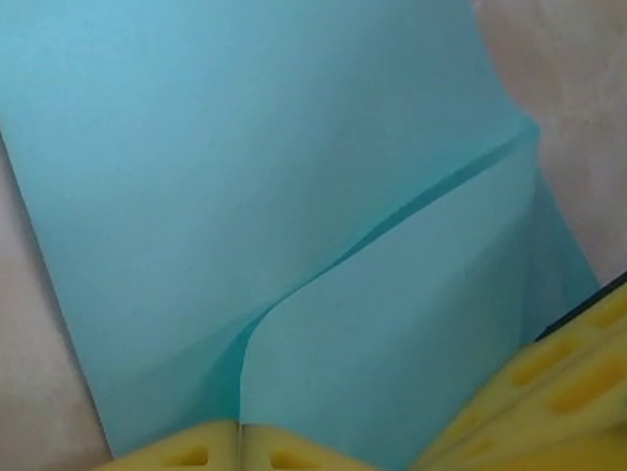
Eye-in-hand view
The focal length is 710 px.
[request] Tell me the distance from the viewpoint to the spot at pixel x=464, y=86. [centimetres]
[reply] 13.9 centimetres
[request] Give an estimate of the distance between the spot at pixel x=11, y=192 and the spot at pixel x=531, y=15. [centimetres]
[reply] 11.7 centimetres
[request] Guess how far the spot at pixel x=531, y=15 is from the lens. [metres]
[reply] 0.156 metres
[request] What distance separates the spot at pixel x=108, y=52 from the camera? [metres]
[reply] 0.101 metres
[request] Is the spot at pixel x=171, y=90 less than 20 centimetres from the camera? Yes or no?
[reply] yes
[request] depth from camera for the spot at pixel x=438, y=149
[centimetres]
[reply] 13.1 centimetres
